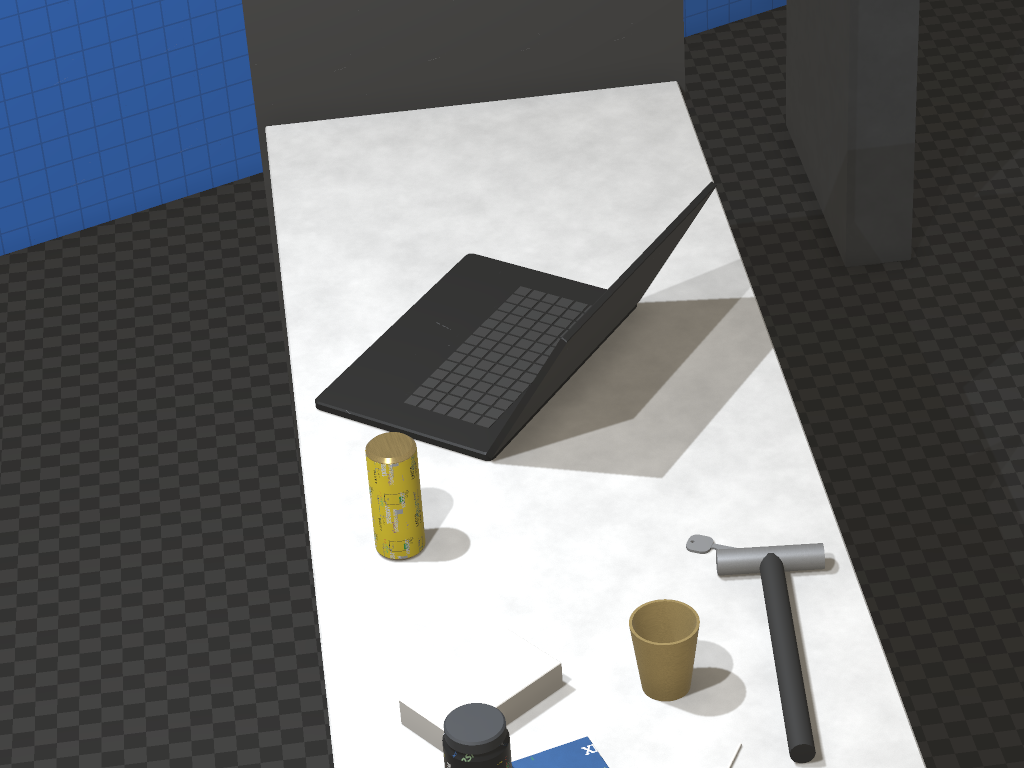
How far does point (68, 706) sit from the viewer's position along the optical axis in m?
4.15

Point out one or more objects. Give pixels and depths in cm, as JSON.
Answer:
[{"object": "box", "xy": [485, 679], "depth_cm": 271.3}, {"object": "jar", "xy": [476, 738], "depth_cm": 247.6}]

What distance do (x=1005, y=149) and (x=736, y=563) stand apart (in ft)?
8.64

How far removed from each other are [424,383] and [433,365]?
38 millimetres

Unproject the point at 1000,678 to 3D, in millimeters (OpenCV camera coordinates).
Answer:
(717, 432, 4089)

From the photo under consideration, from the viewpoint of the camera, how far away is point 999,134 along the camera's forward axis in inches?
211.01

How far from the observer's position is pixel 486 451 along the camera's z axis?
3.05 meters

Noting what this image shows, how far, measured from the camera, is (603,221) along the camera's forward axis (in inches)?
135.73

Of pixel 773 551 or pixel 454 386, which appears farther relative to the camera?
pixel 454 386

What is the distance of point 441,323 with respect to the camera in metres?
3.26

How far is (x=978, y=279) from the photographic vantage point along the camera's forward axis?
16.252 feet

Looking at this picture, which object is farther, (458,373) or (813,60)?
(813,60)

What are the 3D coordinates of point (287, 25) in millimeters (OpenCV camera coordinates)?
(-291, -464, 3607)

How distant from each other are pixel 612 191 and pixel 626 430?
0.51 m

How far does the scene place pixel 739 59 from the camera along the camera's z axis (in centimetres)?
565.8

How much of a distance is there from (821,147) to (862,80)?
32.3cm

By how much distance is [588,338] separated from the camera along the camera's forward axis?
10.046ft

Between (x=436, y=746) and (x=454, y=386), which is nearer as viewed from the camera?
(x=436, y=746)
